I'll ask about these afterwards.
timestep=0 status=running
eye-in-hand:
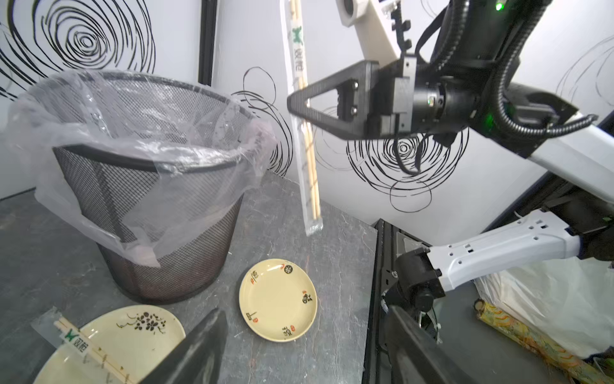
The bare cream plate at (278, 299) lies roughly three hundred fifty-four millimetres from the fingertips.
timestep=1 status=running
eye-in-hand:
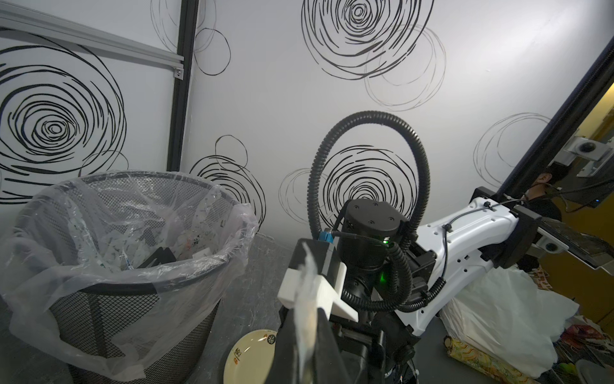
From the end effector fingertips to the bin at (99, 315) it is two hundred thirty-four millimetres.
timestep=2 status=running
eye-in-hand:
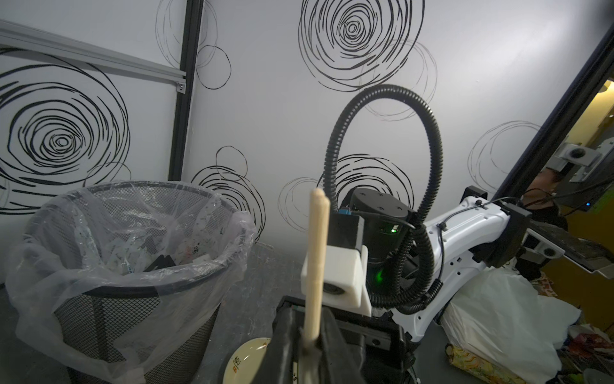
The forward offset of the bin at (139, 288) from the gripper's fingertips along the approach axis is eighty-one millimetres.
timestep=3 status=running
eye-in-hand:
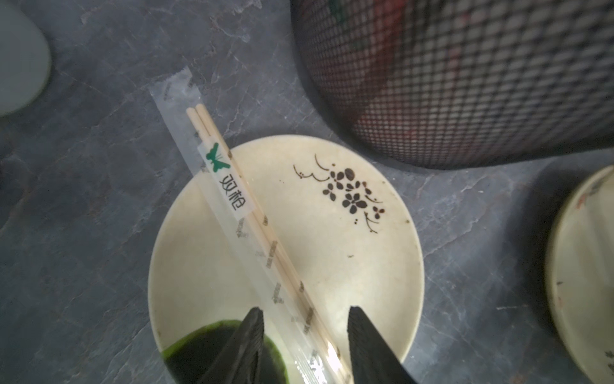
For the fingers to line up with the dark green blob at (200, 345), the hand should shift fifty-seven millimetres left.
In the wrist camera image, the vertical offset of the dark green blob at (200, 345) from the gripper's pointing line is thirty-three millimetres down.
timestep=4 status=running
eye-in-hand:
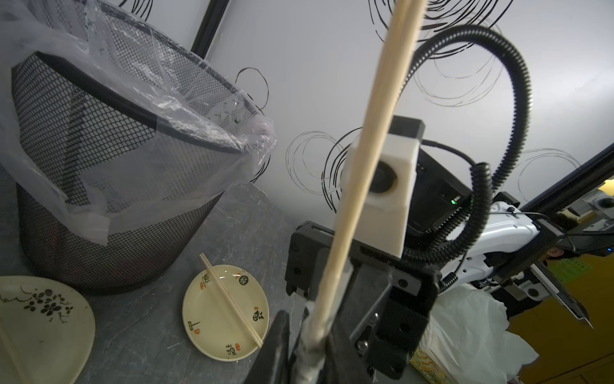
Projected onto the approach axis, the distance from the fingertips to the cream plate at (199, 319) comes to one hundred fifty-four millimetres.
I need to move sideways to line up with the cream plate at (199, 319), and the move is one hundred sixty-five millimetres left.
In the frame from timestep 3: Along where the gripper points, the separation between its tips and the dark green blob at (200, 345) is seven millimetres.
